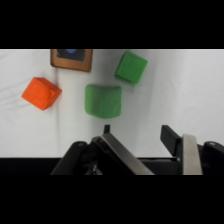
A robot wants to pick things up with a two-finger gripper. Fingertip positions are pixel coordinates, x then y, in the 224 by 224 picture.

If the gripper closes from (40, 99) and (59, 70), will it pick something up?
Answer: No

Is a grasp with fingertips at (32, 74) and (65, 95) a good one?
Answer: Yes

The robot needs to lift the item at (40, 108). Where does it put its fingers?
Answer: [[38, 75], [46, 110]]

